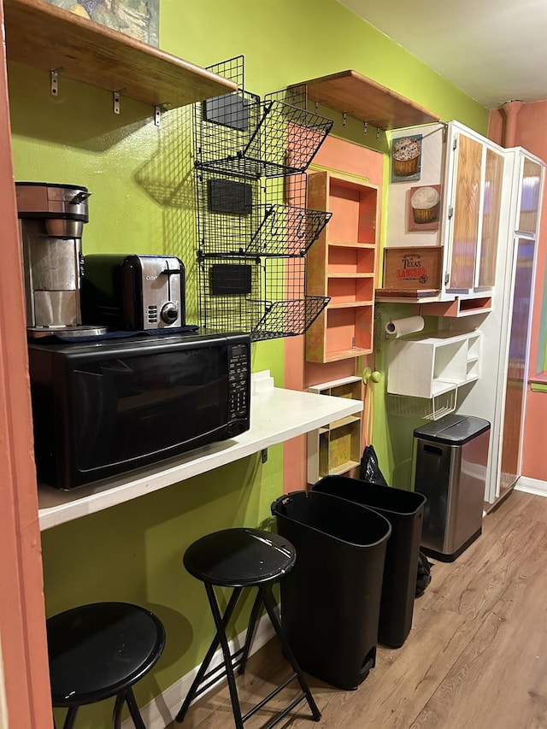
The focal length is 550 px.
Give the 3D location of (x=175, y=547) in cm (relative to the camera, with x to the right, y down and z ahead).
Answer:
(-34, 64, 192)

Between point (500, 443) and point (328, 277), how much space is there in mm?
1986

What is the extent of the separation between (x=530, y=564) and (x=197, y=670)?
1972 millimetres

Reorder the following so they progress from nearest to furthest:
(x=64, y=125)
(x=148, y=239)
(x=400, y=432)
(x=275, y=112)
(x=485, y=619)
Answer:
(x=64, y=125)
(x=148, y=239)
(x=275, y=112)
(x=485, y=619)
(x=400, y=432)

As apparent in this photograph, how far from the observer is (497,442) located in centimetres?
364

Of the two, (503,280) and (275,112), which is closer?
(275,112)

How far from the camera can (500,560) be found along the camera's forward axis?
311 centimetres

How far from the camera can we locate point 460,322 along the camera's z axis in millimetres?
3740

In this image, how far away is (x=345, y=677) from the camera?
6.92 feet

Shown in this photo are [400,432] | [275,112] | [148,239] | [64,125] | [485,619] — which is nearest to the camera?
[64,125]

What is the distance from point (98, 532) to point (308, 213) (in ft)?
4.65

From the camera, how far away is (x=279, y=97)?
84.7 inches

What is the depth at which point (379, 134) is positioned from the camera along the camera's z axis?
2.84 metres

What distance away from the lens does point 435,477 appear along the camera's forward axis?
123 inches

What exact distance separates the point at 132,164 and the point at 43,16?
57 centimetres

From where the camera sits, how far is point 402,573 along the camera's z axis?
2312mm

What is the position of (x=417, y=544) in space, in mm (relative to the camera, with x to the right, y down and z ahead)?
(613, 767, 2348)

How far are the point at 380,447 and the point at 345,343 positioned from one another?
844 mm

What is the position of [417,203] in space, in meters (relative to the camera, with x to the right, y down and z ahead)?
(0.75, -0.84, 2.87)

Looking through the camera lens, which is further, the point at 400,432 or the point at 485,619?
the point at 400,432

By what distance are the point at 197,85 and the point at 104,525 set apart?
128 centimetres

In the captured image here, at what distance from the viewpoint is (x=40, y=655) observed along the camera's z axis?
2.37ft

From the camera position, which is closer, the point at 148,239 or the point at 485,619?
the point at 148,239
